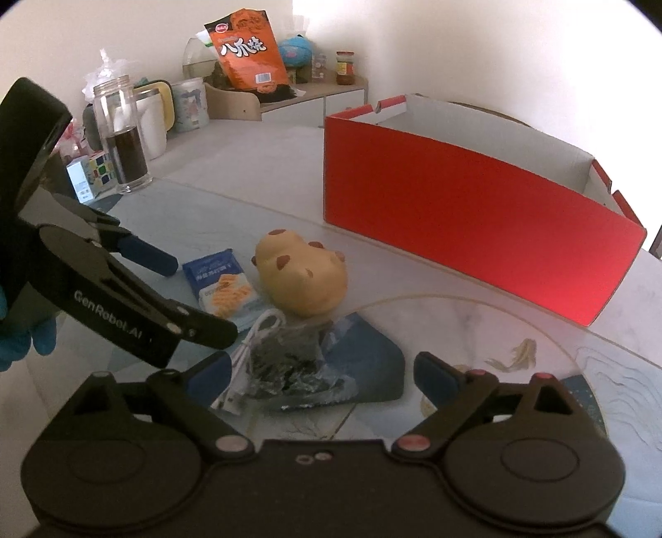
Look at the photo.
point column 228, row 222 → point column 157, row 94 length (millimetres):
362
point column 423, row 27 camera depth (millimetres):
743
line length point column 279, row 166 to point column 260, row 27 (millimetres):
404
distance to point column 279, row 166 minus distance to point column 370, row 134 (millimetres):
198
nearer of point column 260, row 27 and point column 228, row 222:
point column 228, row 222
